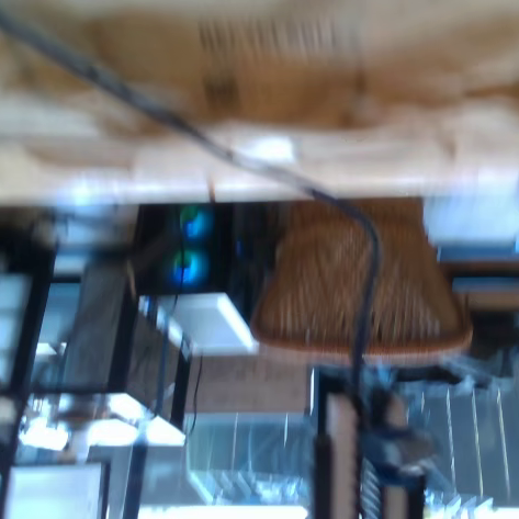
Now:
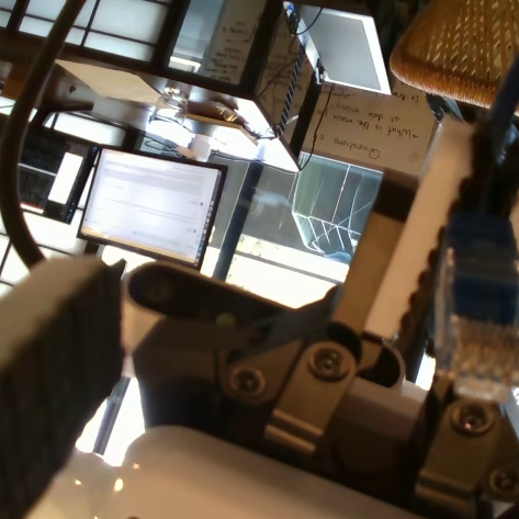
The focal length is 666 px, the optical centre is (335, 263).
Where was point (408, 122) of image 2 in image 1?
[282, 365]
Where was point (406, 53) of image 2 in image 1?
[262, 323]
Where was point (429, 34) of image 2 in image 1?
[278, 304]
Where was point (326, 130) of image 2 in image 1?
[205, 389]
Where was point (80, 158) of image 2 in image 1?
out of view
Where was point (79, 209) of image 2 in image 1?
out of view
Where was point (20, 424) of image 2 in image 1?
on the gripper
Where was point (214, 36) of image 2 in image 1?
[76, 328]
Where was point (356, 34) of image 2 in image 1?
[213, 309]
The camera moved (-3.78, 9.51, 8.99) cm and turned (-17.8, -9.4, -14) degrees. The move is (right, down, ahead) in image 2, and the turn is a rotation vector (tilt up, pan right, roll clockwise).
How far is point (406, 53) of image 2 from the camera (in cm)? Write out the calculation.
Match in image 1: (262, 323)
Lens distortion: small
Corrected for the turn = (262, 323) rotated by (17.8, 9.4, 14) degrees = (384, 109)
Shift in y = 109 - 53 = 56 px
Pixels from centre = 109 - 263 = -154 px
Depth = (focal length * move down - pixels from centre * move ahead) / shift = (666 * 9.51 - (-154) * 8.99) / 56 = (6333.66 - (-1384.46)) / 56 = 7718.12 / 56 = 137.8 cm
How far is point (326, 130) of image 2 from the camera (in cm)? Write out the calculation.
Match in image 1: (205, 389)
Lens distortion: small
Corrected for the turn = (205, 389) rotated by (17.8, 9.4, 14) degrees = (315, 160)
Shift in y = 160 - 130 = 30 px
Pixels from centre = 160 - 263 = -103 px
Depth = (focal length * move down - pixels from centre * move ahead) / shift = (666 * 9.51 - (-103) * 8.99) / 30 = (6333.66 - (-925.97)) / 30 = 7259.63 / 30 = 242.0 cm
